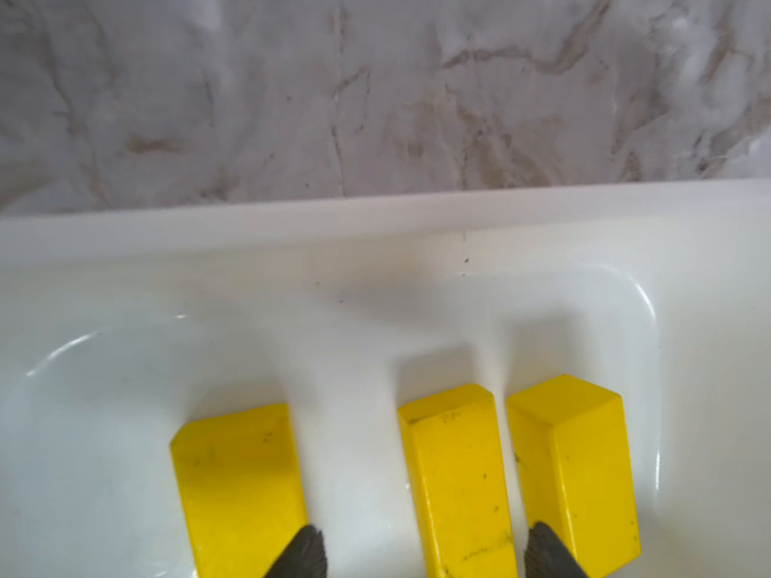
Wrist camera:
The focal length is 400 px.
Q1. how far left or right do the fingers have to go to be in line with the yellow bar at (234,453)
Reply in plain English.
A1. 5.0cm to the left to line up with the yellow bar at (234,453).

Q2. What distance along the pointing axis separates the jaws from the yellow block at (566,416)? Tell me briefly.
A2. Roughly 3.5cm ahead of the tips.

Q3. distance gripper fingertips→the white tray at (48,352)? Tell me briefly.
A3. Around 10.4cm to the white tray at (48,352).

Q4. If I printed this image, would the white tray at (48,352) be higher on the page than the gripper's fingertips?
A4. Yes.

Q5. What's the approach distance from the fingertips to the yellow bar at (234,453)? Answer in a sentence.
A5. That'd be 1.5cm.

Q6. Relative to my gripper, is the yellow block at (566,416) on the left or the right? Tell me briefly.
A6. Right!

